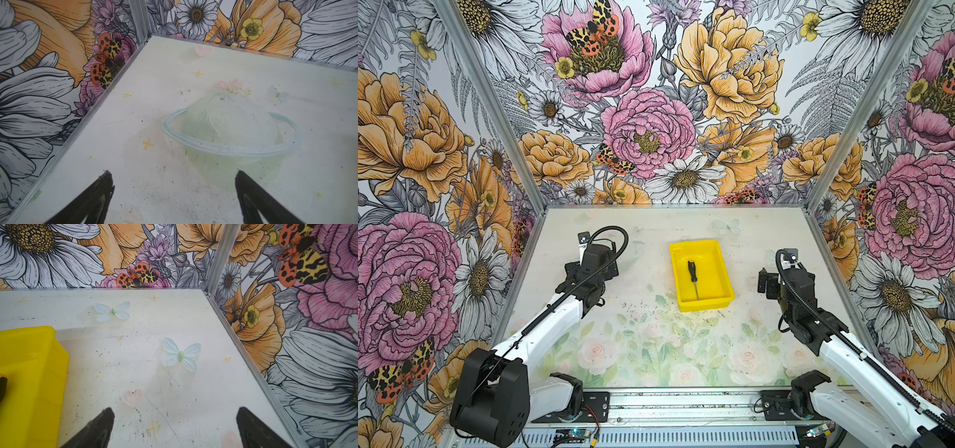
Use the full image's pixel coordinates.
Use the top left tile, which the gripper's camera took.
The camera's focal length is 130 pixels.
The gap from the gripper tips to the pale ringed planet at pixel column 230, row 131 is around 20 cm.
